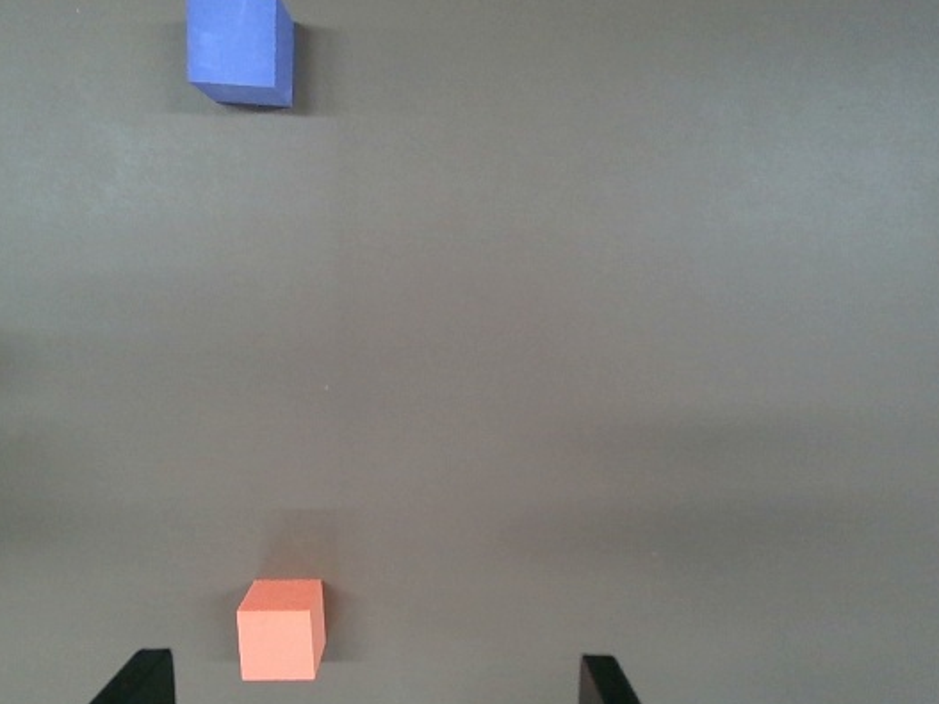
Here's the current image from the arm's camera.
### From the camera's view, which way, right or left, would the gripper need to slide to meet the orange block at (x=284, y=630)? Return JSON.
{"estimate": "left"}

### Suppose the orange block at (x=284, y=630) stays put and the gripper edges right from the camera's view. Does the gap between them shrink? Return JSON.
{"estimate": "no"}

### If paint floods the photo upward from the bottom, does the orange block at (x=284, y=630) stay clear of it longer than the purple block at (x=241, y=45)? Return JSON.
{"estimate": "no"}

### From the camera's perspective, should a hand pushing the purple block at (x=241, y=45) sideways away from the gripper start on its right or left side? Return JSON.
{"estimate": "right"}

